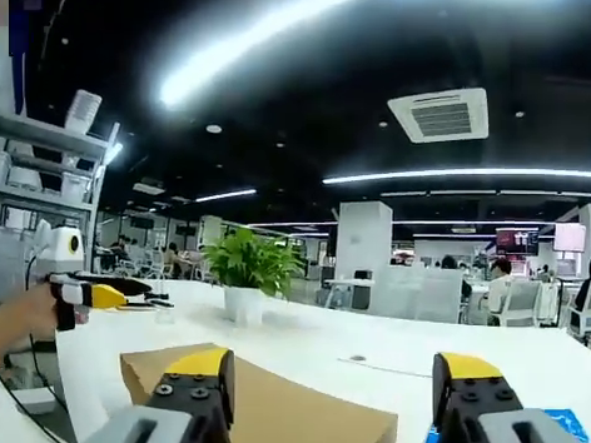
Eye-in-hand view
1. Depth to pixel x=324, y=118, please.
2906 mm
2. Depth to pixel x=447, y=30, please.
1384 mm
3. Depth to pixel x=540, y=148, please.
2280 mm
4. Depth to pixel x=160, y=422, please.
49 mm
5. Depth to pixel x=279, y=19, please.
1576 mm
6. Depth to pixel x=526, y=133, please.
2150 mm
